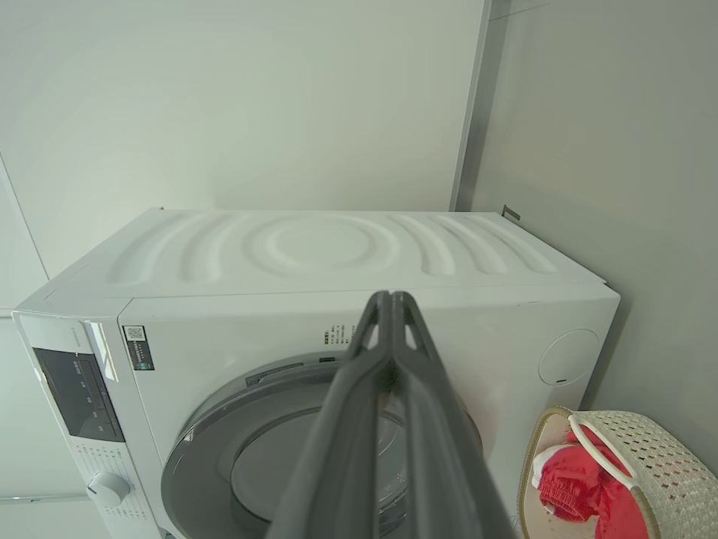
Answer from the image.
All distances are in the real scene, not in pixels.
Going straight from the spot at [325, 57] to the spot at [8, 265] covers 77.9 centimeters.
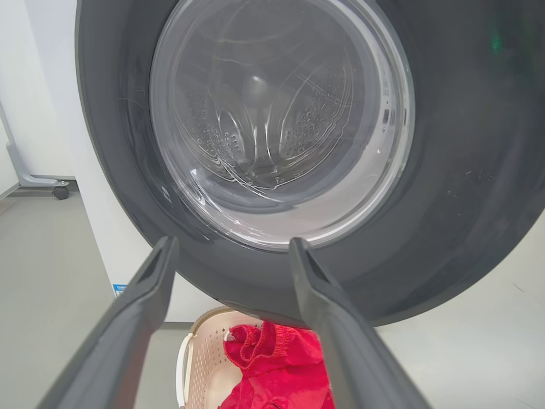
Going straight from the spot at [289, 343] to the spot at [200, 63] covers 42.7 centimeters.
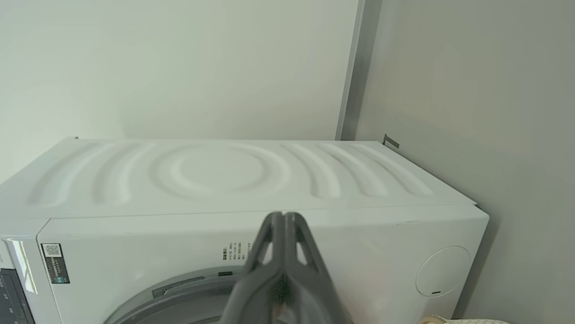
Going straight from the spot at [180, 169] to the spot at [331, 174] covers 23.4 centimeters.
